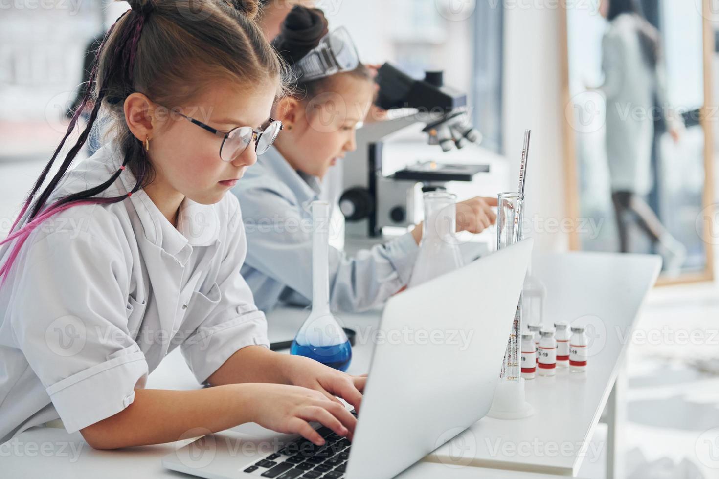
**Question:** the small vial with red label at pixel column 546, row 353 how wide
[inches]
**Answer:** 0.8 inches

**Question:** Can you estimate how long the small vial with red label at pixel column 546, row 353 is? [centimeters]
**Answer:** 5.2 centimeters

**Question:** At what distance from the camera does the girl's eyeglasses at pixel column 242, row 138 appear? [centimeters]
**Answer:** 117.5 centimeters

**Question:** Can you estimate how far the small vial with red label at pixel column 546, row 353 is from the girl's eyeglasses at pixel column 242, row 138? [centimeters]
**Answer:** 42.1 centimeters

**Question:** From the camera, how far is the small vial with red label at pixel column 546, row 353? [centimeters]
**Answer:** 128.8 centimeters

